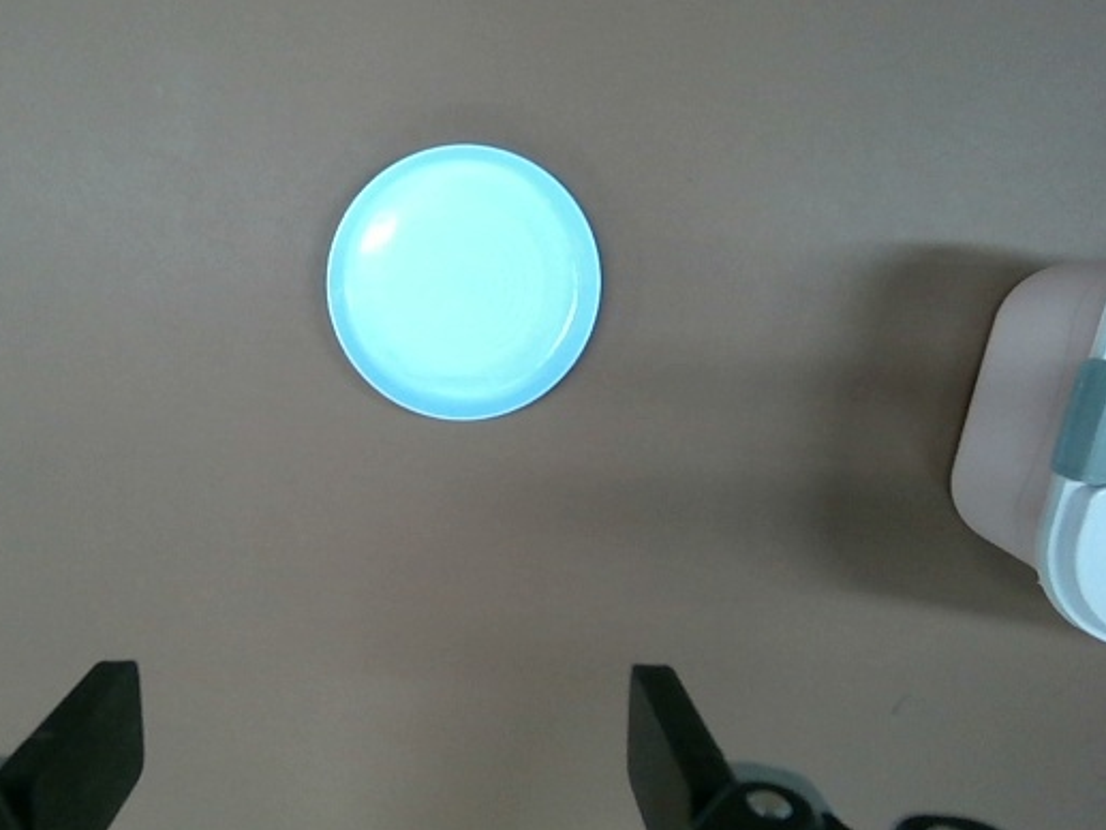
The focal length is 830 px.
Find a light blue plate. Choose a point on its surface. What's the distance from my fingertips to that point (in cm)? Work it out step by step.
Where the fingertips would meet: pixel (384, 712), depth ~ 16.4 cm
Light blue plate: pixel (465, 266), depth ~ 57.6 cm
Ahead = object depth - fingertip depth = 57.6 - 16.4 = 41.2 cm
Right of the fingertips ~ 3.0 cm
Down from the fingertips ~ -15.4 cm
Total distance = sqrt(ahead**2 + right**2 + down**2) = sqrt(41.2**2 + 3.0**2 + (-15.4)**2) = 44.1 cm
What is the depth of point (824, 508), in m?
0.598
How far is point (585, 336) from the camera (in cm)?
56.8
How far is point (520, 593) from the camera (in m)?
0.613
